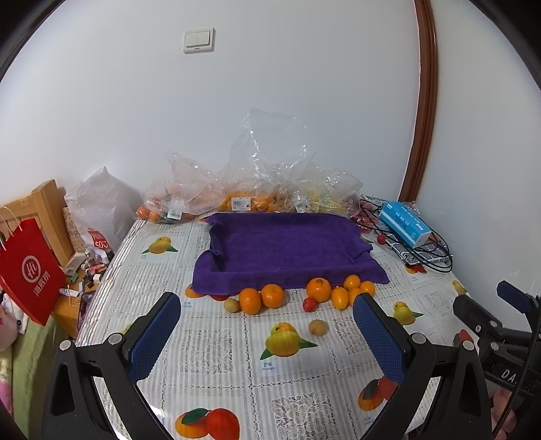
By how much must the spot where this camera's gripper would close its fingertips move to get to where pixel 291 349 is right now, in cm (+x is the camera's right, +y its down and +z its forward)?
(3.6, 13.3, 14.1)

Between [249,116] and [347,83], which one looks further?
[347,83]

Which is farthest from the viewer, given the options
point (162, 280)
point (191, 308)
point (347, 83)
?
point (347, 83)

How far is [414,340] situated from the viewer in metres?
0.061

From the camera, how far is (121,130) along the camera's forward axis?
48.9 centimetres

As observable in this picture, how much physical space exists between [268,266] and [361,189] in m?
0.525

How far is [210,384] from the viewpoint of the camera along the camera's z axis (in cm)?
21.7

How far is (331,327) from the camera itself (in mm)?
309

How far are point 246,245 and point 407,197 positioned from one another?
2.277 ft

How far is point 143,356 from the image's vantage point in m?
0.062

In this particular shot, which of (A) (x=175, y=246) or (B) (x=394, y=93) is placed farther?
(B) (x=394, y=93)

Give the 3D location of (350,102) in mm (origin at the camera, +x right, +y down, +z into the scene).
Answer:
(268, -428, 533)

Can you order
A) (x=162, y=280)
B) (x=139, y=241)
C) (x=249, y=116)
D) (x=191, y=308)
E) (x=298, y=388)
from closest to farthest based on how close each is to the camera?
(x=298, y=388) < (x=191, y=308) < (x=162, y=280) < (x=249, y=116) < (x=139, y=241)

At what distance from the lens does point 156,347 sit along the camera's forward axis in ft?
0.241

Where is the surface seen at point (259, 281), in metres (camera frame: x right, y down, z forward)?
(-0.014, 0.080, 0.354)

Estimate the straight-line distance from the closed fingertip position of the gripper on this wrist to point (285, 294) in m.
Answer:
0.247

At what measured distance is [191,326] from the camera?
0.291 meters

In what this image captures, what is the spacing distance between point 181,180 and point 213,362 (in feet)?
1.301

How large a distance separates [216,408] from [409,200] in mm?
908

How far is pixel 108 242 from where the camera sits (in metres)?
0.519

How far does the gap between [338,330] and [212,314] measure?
21.0 cm

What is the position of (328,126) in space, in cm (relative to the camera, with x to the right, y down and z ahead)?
(19.7, -34.9, 57.8)

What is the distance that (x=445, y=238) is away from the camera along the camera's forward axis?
53.4cm

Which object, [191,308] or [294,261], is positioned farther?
[294,261]

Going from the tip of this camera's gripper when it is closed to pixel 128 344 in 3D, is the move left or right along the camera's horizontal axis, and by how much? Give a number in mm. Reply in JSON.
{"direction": "left", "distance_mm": 53}

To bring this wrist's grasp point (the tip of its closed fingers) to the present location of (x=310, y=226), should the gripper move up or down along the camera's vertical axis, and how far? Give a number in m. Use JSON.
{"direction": "up", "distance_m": 0.058}

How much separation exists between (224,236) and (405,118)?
2.513 feet
